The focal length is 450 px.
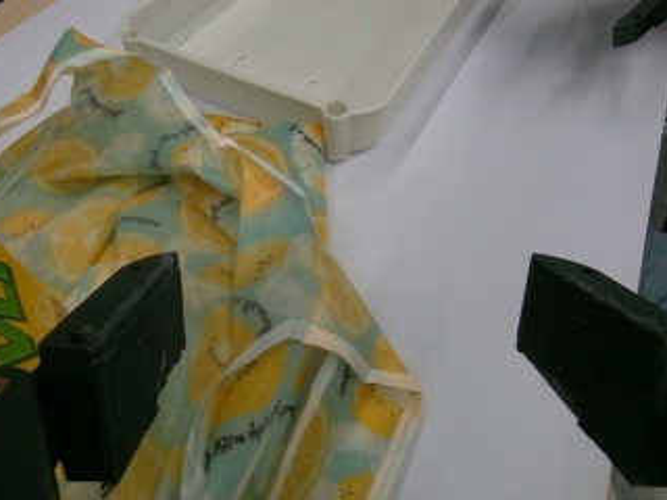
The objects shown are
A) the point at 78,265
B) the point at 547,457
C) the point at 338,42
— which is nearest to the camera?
the point at 547,457

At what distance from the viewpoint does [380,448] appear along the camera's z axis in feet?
0.637

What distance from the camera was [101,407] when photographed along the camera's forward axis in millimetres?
63

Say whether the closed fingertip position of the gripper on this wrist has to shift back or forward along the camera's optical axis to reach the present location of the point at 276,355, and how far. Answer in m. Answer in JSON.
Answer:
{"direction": "forward", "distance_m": 0.042}

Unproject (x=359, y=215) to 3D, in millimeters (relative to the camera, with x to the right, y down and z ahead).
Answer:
(15, -20, 267)

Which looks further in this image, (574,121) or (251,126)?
(574,121)

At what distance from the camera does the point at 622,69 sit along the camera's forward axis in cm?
34.4

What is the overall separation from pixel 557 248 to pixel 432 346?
9.6 centimetres

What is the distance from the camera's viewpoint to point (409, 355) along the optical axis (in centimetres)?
22.2

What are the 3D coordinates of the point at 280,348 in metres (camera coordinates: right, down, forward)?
(-0.019, 0.035, 0.158)

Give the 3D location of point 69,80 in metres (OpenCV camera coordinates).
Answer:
(-0.202, -0.130, 0.335)

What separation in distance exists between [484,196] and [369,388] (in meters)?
0.139

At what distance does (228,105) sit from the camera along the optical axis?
306mm

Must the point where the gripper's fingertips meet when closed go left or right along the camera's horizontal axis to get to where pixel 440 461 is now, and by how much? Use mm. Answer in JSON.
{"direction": "right", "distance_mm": 42}

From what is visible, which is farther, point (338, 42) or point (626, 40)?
point (338, 42)

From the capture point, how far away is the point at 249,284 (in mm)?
181

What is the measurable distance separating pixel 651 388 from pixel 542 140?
26.8cm

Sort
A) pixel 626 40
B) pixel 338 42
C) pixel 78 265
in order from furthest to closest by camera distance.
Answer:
1. pixel 338 42
2. pixel 626 40
3. pixel 78 265

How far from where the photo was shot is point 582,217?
26.9 cm

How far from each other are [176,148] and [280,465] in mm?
153

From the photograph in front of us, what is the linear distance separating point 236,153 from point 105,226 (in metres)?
0.085

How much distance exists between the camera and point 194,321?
7.31 inches

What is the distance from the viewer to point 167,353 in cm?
8.5

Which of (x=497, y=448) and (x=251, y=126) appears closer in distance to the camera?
(x=497, y=448)

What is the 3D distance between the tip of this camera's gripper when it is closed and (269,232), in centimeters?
8.9

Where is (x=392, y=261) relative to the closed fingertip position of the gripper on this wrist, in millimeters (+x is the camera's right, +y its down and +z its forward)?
(28, -1, 137)

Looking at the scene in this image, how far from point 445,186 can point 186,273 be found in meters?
0.166
